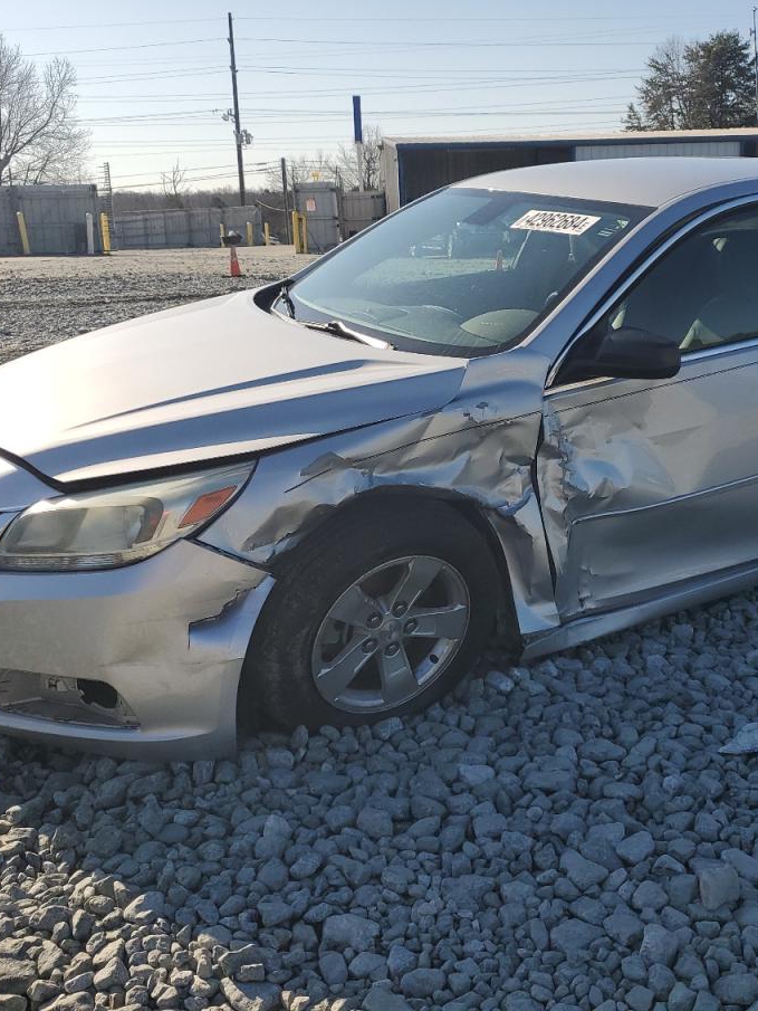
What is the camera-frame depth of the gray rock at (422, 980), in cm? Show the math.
Edges: (399, 982), (445, 982)
Actual span across the line of sight ~ 10.0 cm
Span in the image = 445 - 399 = 46 px
Focal length ~ 1160 px
Depth = focal length * actual span / span in the image = 1160 * 10.0 / 46 = 252.2 cm
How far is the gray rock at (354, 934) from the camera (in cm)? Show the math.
Edges: (322, 927), (379, 933)
Actual span across the line of sight ~ 13.1 cm
Span in the image = sqrt((379 - 322)**2 + (933 - 927)**2) = 57 px
Depth = focal length * actual span / span in the image = 1160 * 13.1 / 57 = 266.6 cm
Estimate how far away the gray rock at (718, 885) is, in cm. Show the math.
Edges: (718, 861), (718, 910)
Actual span across the line of sight ~ 11.7 cm
Span in the image = 910 - 861 = 49 px
Depth = focal length * actual span / span in the image = 1160 * 11.7 / 49 = 277.0 cm
